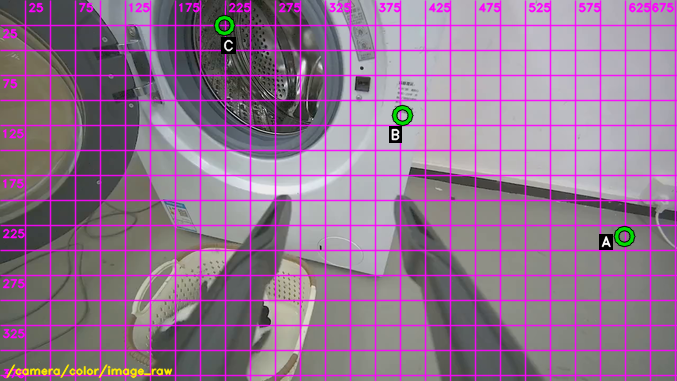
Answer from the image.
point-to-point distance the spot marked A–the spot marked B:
97.9 centimeters.
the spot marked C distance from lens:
72.7 centimeters.
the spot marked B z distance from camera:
39.5 centimeters.
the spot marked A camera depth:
80.5 centimeters.
